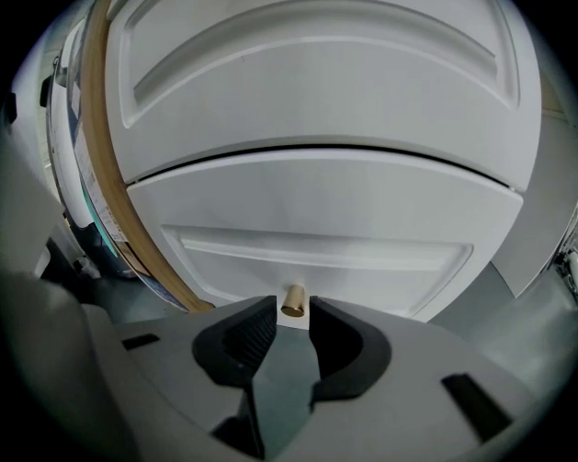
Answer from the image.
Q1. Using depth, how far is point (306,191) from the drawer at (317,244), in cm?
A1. 4.0

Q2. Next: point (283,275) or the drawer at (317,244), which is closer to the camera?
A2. drawer at (317,244)

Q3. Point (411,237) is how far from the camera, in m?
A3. 0.071

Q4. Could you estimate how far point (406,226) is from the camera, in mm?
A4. 68

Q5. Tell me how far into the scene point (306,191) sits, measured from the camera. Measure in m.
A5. 0.068

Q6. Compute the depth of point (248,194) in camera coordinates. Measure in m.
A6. 0.075

